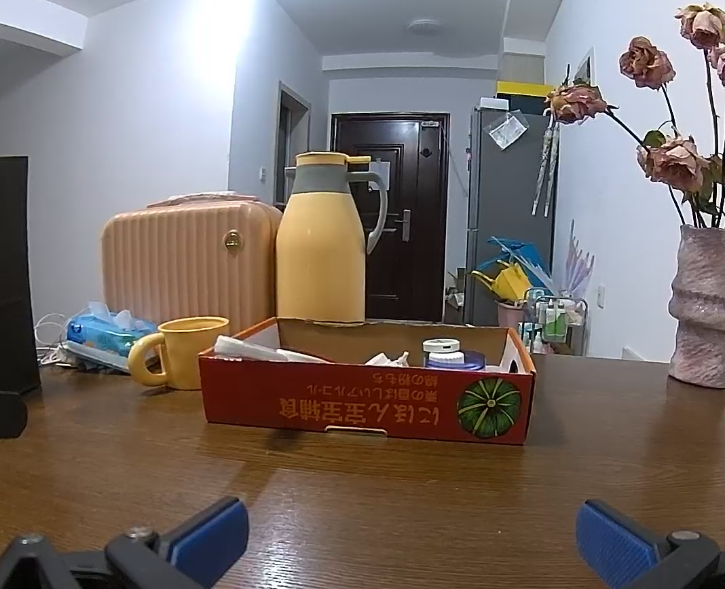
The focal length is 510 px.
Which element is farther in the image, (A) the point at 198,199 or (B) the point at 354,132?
(B) the point at 354,132

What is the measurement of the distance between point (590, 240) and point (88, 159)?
3243 mm

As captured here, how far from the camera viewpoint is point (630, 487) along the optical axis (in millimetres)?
352

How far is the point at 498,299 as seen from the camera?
303.2 cm

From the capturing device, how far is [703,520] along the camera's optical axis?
0.289 m

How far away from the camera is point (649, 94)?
1.404m

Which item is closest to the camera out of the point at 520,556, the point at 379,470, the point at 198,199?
the point at 520,556

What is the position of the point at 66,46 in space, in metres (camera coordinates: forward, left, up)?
(2.978, 2.224, 1.949)

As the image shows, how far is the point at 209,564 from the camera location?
0.097 m

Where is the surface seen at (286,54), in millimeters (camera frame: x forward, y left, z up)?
(3766, 649, 1974)

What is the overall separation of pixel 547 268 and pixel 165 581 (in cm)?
328.7

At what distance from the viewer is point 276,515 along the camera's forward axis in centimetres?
32.9

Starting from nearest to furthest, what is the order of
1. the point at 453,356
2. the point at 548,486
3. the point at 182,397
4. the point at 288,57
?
the point at 548,486 → the point at 453,356 → the point at 182,397 → the point at 288,57

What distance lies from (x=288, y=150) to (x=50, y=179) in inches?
81.37

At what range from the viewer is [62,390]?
603mm

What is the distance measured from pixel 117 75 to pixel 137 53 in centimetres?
21.2

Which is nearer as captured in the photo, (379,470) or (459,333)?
(379,470)

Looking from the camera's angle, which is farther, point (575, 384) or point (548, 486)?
point (575, 384)

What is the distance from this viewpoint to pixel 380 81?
4.886m

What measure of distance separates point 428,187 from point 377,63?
1379 millimetres

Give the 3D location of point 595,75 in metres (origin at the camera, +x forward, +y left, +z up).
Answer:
(2.067, -1.055, 1.094)

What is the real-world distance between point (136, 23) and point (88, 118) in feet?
2.468

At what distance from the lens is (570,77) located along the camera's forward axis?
2566mm
